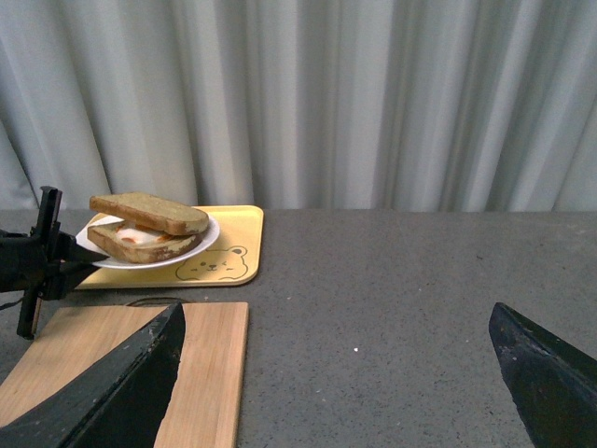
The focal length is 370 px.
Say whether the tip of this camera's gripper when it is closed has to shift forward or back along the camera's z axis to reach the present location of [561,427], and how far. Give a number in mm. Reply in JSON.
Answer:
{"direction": "back", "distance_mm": 24}

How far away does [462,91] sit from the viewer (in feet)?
2.070

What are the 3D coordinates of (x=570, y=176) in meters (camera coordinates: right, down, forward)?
(0.512, -0.098, 0.693)

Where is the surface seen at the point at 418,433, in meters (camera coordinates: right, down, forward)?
(0.109, 0.187, 0.337)

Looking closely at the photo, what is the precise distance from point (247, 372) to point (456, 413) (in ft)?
0.696

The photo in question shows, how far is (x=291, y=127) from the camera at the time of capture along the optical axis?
0.666 m

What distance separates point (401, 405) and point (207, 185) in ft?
1.736

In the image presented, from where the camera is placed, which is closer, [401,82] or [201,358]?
[201,358]

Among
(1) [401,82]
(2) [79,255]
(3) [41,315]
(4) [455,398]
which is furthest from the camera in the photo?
(1) [401,82]

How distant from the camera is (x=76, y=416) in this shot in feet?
0.202

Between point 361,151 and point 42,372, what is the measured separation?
572mm

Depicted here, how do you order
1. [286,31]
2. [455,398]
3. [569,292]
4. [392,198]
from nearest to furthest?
[455,398], [569,292], [286,31], [392,198]

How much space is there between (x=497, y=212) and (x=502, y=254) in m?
0.163

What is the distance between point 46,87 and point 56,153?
0.116 m

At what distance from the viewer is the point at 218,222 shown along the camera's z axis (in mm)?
685

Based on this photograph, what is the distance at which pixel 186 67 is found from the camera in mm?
629

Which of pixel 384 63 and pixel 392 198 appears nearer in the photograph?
pixel 384 63

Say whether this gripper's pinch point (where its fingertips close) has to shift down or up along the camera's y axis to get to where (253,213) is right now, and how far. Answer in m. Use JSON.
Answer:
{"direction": "up", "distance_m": 0.052}

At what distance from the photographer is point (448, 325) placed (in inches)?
17.93

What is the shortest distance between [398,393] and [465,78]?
1.699ft

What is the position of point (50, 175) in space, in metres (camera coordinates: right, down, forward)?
(-0.464, -0.100, 0.688)

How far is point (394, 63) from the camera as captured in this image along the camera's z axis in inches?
24.26

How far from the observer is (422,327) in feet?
1.489

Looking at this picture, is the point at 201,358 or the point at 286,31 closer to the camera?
the point at 201,358

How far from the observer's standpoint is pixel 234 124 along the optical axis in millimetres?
663

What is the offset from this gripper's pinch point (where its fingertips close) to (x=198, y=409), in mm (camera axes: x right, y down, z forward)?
(-102, 147, 245)

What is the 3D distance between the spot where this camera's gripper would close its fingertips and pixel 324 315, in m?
0.382
